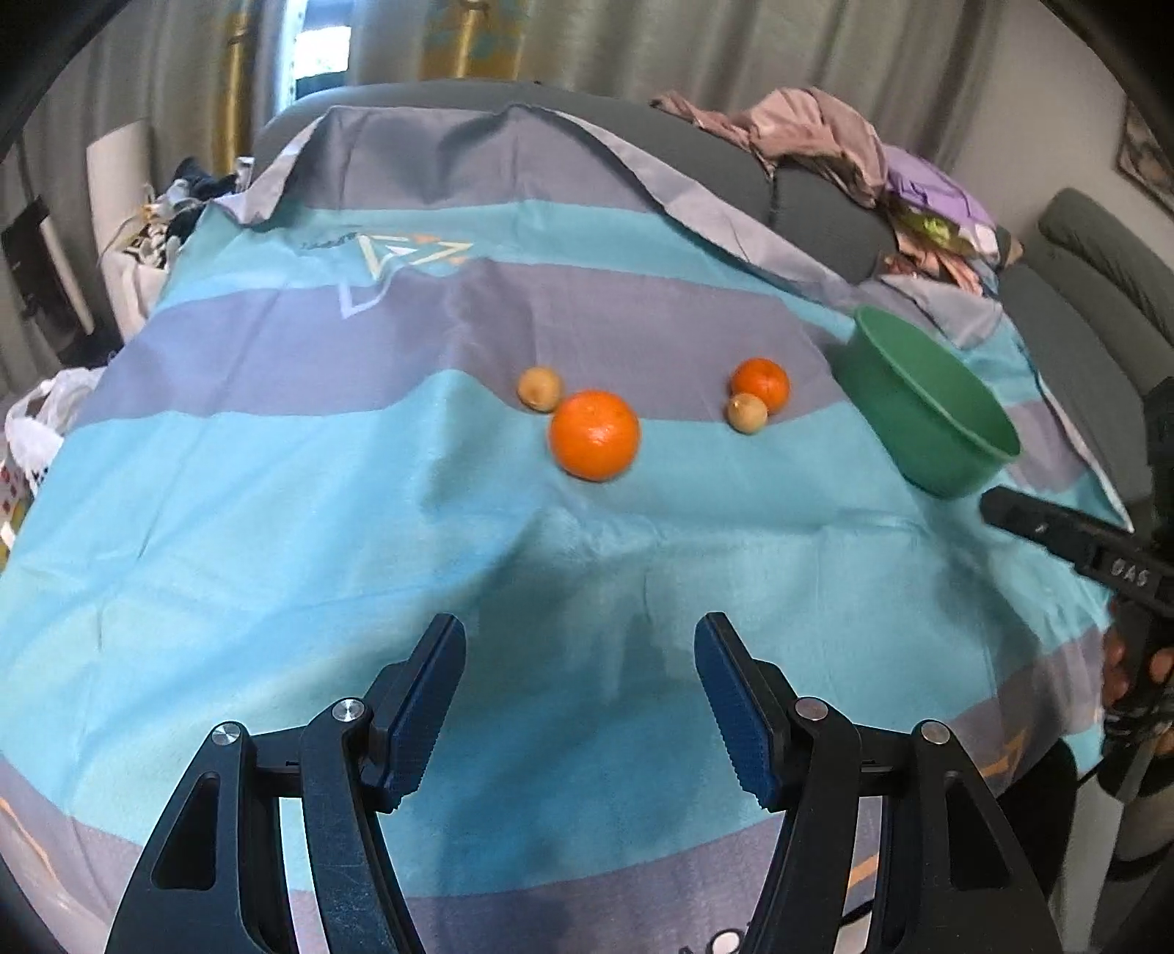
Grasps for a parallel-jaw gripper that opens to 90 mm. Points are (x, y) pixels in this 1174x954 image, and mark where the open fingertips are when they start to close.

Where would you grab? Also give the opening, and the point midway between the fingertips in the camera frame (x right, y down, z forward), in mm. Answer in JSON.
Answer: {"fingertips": [[707, 373], [804, 420]], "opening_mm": 78, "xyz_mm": [122, -75, 298]}

